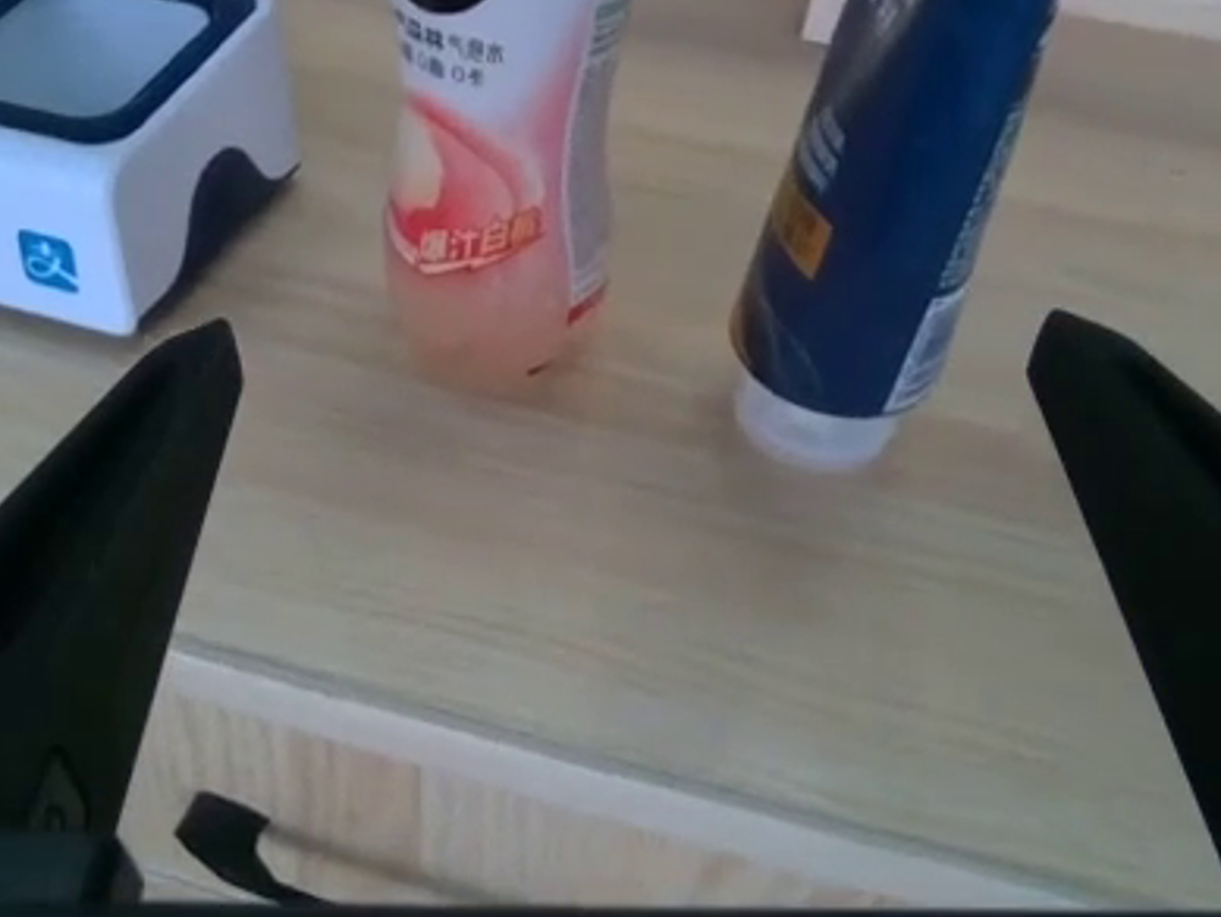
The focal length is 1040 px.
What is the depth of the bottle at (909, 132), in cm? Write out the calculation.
Real size ≈ 4.7 cm
Endpoints: (814, 98), (1006, 168)
Size in pixels = sqrt((1006 - 814)^2 + (168 - 98)^2) = 204 px
Depth = focal length * real size / size in pixels = 1040 * 4.7 / 204 = 24.0 cm
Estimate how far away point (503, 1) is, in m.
0.236
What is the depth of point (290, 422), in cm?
30.9
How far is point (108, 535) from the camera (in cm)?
8.7
